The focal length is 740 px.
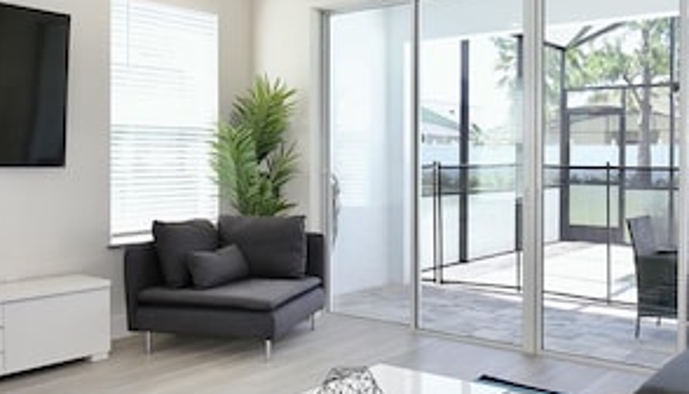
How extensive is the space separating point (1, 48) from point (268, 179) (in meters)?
2.10

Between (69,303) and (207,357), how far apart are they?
89cm

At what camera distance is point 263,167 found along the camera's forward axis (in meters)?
6.38

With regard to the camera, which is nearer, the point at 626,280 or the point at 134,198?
the point at 626,280

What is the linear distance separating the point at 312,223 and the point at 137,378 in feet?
6.97

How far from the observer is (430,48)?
5485 millimetres

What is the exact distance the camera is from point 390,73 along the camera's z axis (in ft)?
19.2

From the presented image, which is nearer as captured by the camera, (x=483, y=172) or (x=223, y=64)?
(x=483, y=172)

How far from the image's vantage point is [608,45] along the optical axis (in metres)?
4.48

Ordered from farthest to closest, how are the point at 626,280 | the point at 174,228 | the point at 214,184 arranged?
the point at 214,184
the point at 174,228
the point at 626,280

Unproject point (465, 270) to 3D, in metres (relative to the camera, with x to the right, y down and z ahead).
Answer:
(0.90, 0.55, 5.37)

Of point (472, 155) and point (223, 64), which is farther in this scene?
point (223, 64)

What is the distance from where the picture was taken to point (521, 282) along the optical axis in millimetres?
4889

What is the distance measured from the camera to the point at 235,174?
19.9 feet

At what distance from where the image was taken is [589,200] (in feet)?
15.0

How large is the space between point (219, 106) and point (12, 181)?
5.78 feet

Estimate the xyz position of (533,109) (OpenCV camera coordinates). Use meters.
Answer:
(1.25, -0.58, 4.79)

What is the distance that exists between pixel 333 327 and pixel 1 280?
7.36ft

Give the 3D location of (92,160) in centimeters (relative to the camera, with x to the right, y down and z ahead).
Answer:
(-174, -24, 551)

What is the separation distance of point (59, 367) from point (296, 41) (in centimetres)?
306

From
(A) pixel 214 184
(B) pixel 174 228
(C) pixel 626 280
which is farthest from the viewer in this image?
(A) pixel 214 184

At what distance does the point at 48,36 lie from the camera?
515 centimetres

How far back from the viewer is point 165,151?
19.6 ft
